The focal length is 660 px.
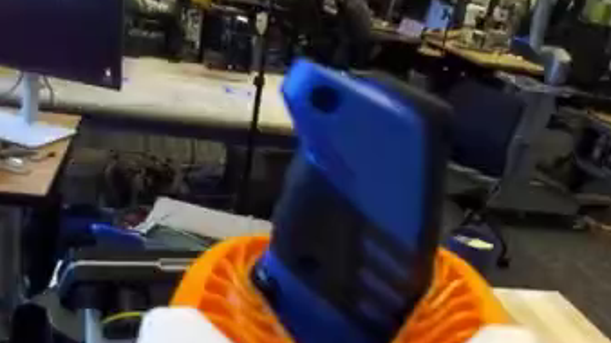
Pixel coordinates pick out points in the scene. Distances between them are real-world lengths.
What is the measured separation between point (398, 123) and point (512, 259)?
378.0cm

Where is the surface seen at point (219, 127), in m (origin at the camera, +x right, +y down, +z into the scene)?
(-0.297, -0.152, 2.331)

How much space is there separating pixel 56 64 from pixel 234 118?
791 millimetres

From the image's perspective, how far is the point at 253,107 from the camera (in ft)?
7.56

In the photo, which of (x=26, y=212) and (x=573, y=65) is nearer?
(x=26, y=212)

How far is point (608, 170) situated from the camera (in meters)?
4.81

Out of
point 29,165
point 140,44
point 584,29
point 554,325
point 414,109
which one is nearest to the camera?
point 414,109

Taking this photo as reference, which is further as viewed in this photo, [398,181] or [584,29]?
[584,29]

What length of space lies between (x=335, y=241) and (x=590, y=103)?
194.91 inches

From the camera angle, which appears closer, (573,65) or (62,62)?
(62,62)

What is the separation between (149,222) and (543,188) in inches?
156.87

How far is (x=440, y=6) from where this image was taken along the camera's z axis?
241.94 inches

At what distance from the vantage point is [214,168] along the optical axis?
314.5 centimetres

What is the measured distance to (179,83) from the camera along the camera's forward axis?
8.706 ft

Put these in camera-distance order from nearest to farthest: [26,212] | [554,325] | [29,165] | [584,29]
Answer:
1. [554,325]
2. [29,165]
3. [26,212]
4. [584,29]

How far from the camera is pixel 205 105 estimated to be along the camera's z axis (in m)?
2.40

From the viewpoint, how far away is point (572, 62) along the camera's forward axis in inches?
181.27

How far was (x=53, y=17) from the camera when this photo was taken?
1.61 metres

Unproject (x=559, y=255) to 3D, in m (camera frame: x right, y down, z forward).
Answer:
(1.525, 0.505, 3.885)

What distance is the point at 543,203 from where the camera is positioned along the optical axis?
4.41 meters

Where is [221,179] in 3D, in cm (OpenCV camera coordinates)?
(-38.6, 4.0, 307.8)

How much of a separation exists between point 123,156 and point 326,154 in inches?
116.16
